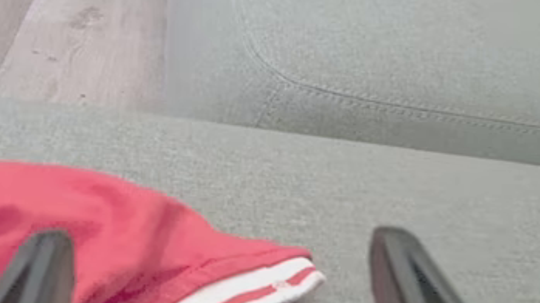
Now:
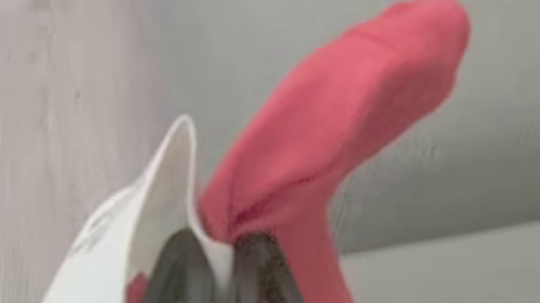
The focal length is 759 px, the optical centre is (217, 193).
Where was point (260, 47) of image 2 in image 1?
[227, 15]
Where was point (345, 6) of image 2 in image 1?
out of view
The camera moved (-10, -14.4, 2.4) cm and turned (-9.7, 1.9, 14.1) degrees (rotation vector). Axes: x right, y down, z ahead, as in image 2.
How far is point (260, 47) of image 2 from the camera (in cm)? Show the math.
Same point in image 1: (227, 15)
Lens distortion: small
With the camera's turn undone = (227, 15) rotated by (9.7, -1.9, -14.1) degrees = (139, -120)
Shift in y = -120 − 47 = -167 px
Pixels from centre = -120 − 193 = -313 px
Depth = (focal length × move down − pixels from centre × move ahead) / shift = (759 × (-14.4) − (-313) × 2.4) / (-167) = (-10929.6 − (-751.2)) / (-167) = -10178.4 / (-167) = 60.9 cm
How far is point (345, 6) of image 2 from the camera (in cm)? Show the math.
Same point in image 1: out of view, so can't triangulate
Depth ≈ 59.6 cm
